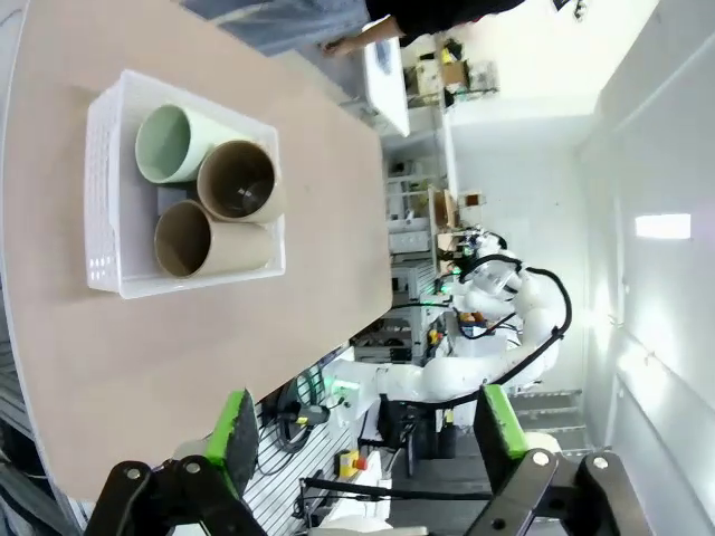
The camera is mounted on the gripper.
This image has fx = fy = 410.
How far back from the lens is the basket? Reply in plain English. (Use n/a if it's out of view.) The basket sits about 320 millimeters away.
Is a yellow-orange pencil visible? no
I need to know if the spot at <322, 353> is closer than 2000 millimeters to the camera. yes
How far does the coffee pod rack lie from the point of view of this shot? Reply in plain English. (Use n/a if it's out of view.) n/a
